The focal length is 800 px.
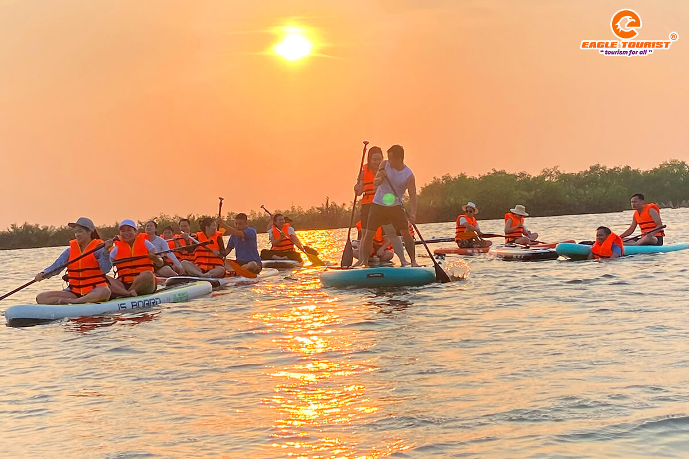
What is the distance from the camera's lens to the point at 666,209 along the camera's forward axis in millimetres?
70000

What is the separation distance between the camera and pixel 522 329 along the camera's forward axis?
7.75 m

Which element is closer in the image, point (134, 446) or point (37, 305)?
point (134, 446)

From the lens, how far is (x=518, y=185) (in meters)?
72.4

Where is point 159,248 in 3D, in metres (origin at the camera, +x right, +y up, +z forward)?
(-3.27, -0.33, 14.09)

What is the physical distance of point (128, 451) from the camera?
15.2 ft

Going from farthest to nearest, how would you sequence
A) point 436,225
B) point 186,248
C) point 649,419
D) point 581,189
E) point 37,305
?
point 581,189
point 436,225
point 186,248
point 37,305
point 649,419

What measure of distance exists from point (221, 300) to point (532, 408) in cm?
799

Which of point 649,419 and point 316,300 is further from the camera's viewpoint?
point 316,300

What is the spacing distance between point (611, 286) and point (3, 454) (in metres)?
8.58

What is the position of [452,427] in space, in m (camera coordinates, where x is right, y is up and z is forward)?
(0.63, -1.16, 4.66)

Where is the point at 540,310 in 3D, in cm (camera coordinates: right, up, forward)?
(220, -91, 899)

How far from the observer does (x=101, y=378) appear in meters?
6.77

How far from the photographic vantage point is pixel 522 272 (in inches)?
561

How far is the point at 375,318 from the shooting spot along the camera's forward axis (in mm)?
8953

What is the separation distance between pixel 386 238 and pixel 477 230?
530 centimetres

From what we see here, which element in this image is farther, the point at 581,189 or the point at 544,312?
the point at 581,189

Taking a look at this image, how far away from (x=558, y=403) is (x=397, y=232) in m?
6.76

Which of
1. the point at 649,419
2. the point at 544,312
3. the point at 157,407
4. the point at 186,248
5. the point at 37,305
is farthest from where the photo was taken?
the point at 186,248

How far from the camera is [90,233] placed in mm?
10734

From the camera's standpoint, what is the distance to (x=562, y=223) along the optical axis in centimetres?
4116

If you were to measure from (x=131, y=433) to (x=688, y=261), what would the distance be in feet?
40.2

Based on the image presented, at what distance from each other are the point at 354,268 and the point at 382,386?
615 centimetres
